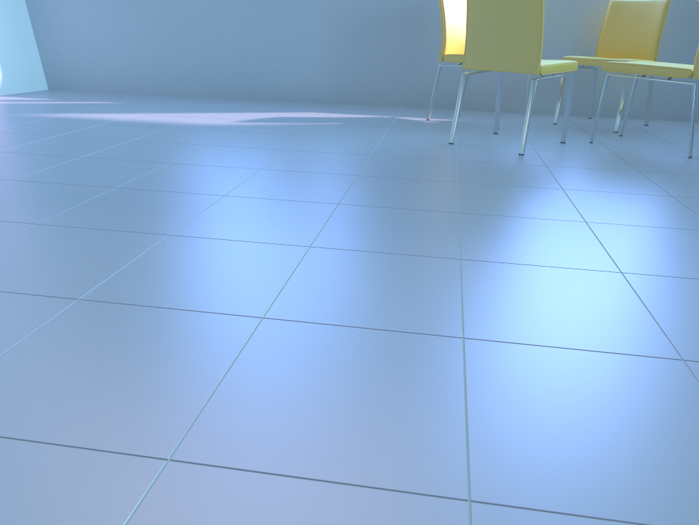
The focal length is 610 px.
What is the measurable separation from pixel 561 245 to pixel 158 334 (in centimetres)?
99

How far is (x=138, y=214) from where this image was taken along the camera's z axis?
5.37ft

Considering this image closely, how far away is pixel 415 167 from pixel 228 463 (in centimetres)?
174

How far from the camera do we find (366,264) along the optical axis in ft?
4.40

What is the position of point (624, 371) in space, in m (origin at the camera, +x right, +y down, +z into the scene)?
(0.43, 0.17, 0.94)

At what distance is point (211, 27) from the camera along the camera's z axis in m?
4.14

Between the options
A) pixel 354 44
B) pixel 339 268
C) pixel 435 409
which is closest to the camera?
pixel 435 409

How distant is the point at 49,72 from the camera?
443cm

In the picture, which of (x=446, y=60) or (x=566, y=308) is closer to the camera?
(x=566, y=308)

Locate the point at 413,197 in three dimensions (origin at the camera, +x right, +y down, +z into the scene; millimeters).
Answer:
(200, -204, 1897)

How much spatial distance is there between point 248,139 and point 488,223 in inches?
57.4

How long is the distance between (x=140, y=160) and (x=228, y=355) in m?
1.54

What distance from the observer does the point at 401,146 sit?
107 inches

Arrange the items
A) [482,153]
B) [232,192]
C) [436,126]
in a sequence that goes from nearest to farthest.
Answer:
[232,192]
[482,153]
[436,126]

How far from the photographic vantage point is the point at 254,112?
3.65m

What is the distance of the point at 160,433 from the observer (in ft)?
2.51

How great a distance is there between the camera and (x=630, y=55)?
3.55m

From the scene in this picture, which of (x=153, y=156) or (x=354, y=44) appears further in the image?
(x=354, y=44)

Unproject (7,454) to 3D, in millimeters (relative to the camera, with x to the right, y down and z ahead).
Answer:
(-407, 228, 720)

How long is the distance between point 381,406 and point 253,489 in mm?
227

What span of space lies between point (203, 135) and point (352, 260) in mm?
1727

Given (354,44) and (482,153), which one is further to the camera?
(354,44)

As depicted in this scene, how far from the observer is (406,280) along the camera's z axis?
1.26 m
